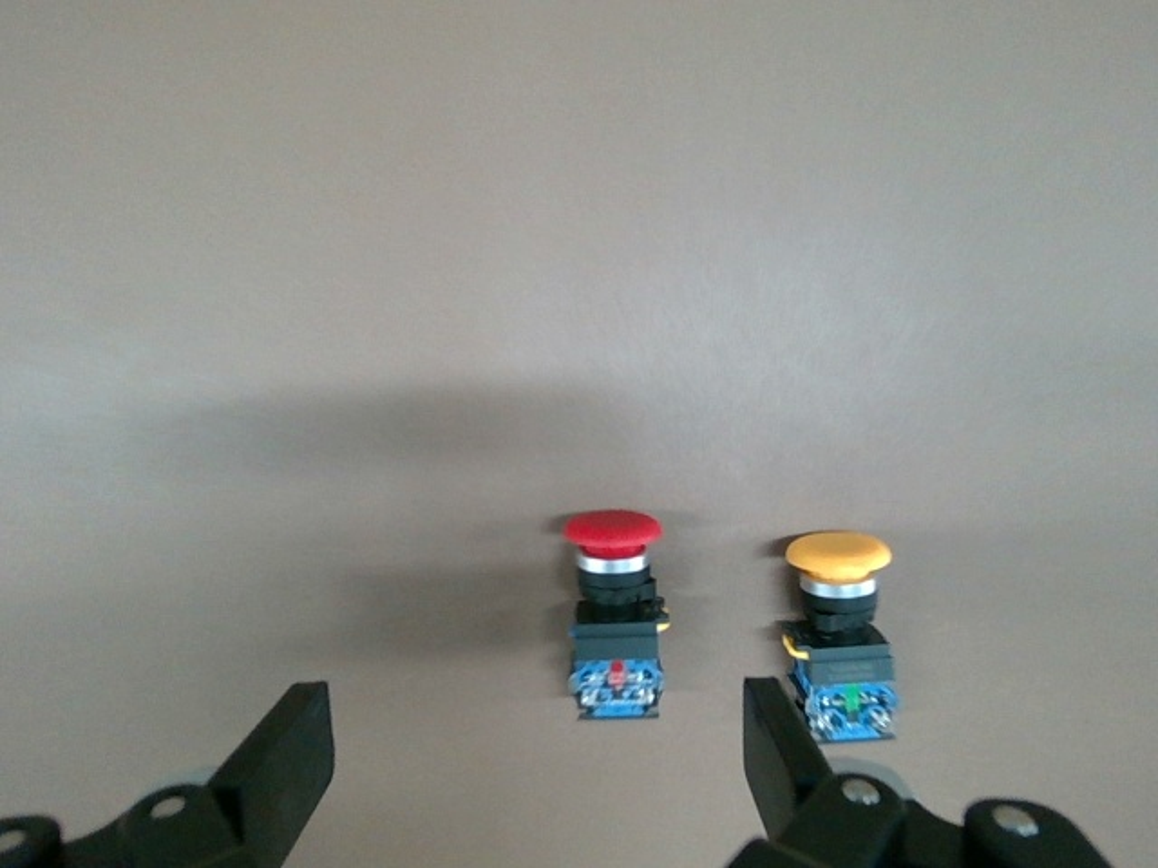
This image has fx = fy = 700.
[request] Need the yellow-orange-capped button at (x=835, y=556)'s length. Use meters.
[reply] About 0.039 meters.
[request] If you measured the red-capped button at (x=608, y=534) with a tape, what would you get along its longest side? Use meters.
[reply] About 0.036 meters.
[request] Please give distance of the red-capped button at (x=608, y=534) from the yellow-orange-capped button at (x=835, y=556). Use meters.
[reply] About 0.088 meters.
